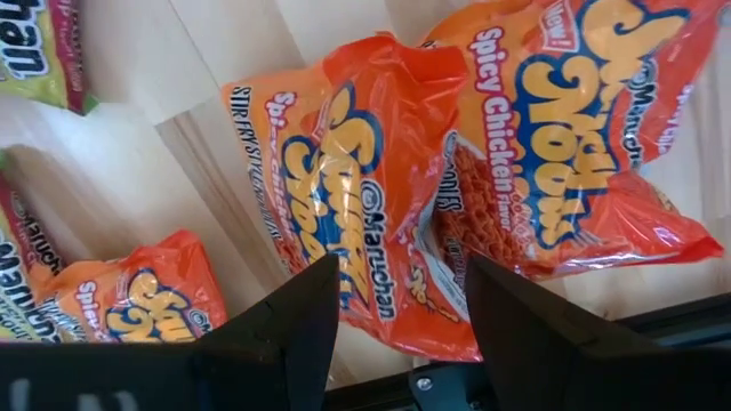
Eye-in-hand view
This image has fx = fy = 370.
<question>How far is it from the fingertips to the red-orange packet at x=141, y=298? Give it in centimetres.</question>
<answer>Approx. 16.9 centimetres</answer>
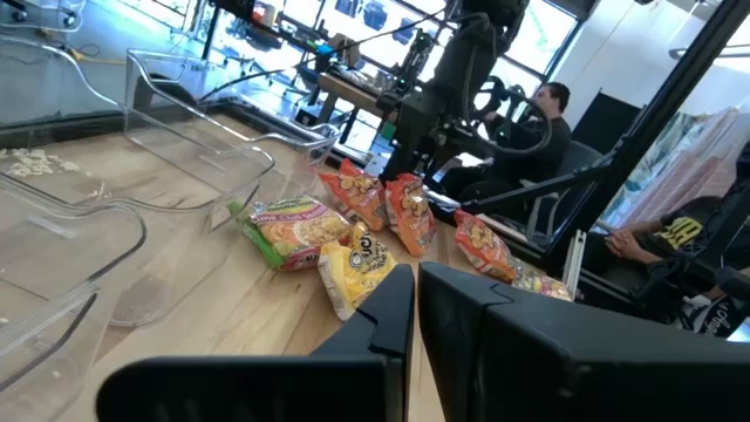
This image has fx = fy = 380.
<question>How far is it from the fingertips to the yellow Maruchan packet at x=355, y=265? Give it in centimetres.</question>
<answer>Approx. 25.6 centimetres</answer>
